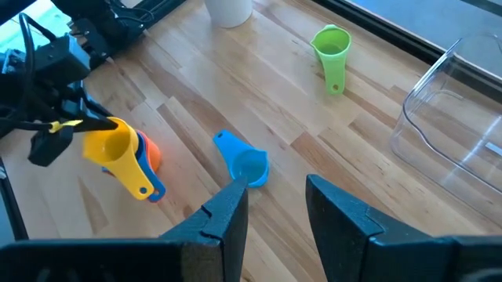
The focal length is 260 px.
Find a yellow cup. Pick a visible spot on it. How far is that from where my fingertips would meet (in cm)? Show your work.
Where the fingertips would meet: at (280, 185), depth ≈ 10.9 cm
Yellow cup: at (110, 145), depth ≈ 39.5 cm
Forward = object depth − fingertip depth = 39.5 − 10.9 = 28.6 cm
Right of the fingertips ≈ -23.7 cm
Down from the fingertips ≈ -1.3 cm
Distance = √(forward² + right² + down²) = √(28.6² + (-23.7)² + (-1.3)²) = 37.2 cm
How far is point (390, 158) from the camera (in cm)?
38.7
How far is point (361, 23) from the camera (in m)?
0.50
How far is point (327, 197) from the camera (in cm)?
8.2
